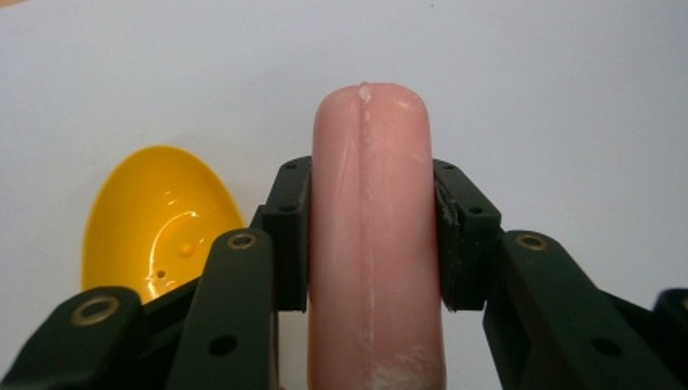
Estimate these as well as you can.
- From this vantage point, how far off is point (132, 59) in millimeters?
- 250 mm, roughly.
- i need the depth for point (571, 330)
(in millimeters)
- Maybe 51 mm.
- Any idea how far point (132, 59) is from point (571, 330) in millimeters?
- Straight line: 296 mm.
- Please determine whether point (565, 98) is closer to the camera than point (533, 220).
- nope
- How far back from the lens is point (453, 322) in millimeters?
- It's about 207 mm away.
